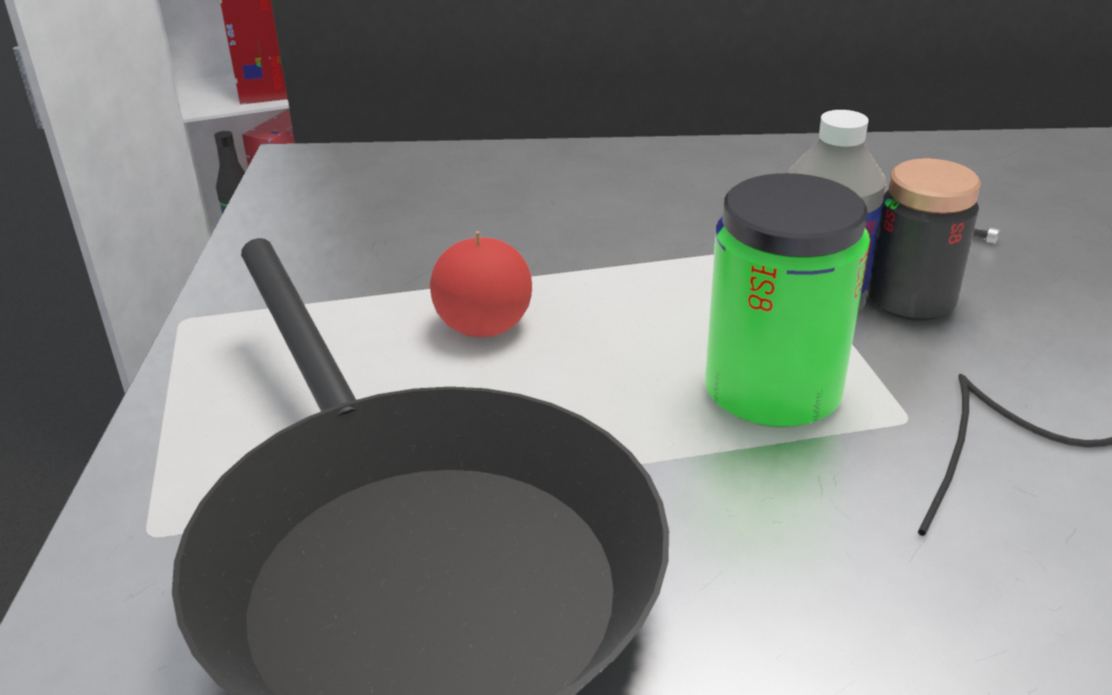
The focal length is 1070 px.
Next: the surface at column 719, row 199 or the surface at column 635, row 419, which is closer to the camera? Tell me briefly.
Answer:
Closer: the surface at column 635, row 419
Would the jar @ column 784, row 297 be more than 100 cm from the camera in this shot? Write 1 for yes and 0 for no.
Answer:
0
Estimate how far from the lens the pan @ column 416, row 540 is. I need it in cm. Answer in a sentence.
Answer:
Its depth is about 57.8 cm.
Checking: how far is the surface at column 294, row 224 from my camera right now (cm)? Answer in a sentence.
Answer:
That's 89.4 cm.
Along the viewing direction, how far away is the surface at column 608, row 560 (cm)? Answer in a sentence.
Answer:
The depth is 56.2 cm.
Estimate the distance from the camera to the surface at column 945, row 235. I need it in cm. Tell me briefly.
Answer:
Roughly 71.0 cm from the viewpoint.
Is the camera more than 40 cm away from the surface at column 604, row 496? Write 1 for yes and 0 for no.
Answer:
1
